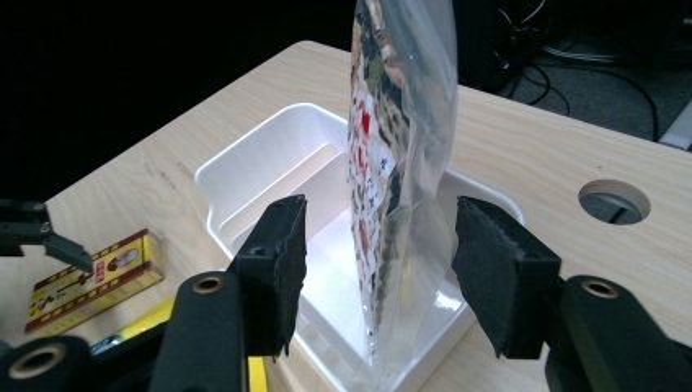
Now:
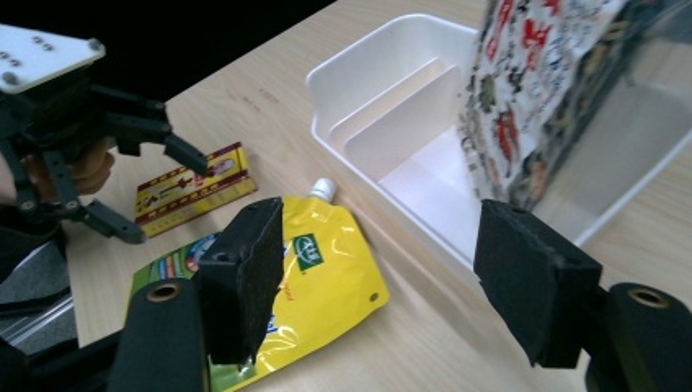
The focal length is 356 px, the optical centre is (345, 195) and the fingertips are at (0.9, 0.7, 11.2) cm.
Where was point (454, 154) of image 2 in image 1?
[349, 237]
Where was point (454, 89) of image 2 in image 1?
[344, 173]
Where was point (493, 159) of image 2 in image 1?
[362, 260]
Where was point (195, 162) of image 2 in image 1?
[79, 261]
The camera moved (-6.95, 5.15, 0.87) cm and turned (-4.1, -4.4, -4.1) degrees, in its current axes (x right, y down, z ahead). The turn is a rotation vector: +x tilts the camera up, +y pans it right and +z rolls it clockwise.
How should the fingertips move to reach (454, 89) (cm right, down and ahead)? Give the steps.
Same point in image 1: (344, 173)
Lens distortion: small
Without the rotation = (344, 173) rotated by (4.1, 4.4, 4.1) degrees = (374, 148)
Disparity in x = 374 − 454 = -80 px
Pixels from centre = 374 − 345 = 29 px
Depth = (focal length × move right − pixels from centre × move ahead) ÷ disparity = (356 × (-6.95) − 29 × 0.87) ÷ (-80) = (-2474.2 − 25.23) ÷ (-80) = -2499.43 ÷ (-80) = 31.2 cm
Right of the camera = (x − centre x) × depth ÷ focal length = (454 − 345) × 31.2 ÷ 356 = 9.6 cm
Down from the camera = (y − centre y) × depth ÷ focal length = (89 − 195) × 31.2 ÷ 356 = -9.3 cm
Offset = (right, down, depth) − fingertips = (9.6, -9.3, 31.2) − (0.9, 0.7, 11.2) = (8.7, -10.0, 20.0) cm
If I closed now, would that point be between the fingertips? no
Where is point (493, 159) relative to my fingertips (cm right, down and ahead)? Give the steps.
Same point in image 1: (362, 260)
Lens distortion: small
Without the rotation = (362, 260) rotated by (4.1, 4.4, 4.1) degrees = (385, 236)
Disparity in x = 385 − 493 = -108 px
Pixels from centre = 385 − 345 = 40 px
Depth = (focal length × move right − pixels from centre × move ahead) ÷ disparity = (356 × (-6.95) − 40 × 0.87) ÷ (-108) = (-2474.2 − 34.8) ÷ (-108) = -2509 ÷ (-108) = 23.2 cm
Right of the camera = (x − centre x) × depth ÷ focal length = (493 − 345) × 23.2 ÷ 356 = 9.6 cm
Down from the camera = (y − centre y) × depth ÷ focal length = (159 − 195) × 23.2 ÷ 356 = -2.3 cm
Offset = (right, down, depth) − fingertips = (9.6, -2.3, 23.2) − (0.9, 0.7, 11.2) = (8.7, -3.0, 12.0) cm
If I closed now, would that point be between the fingertips? no
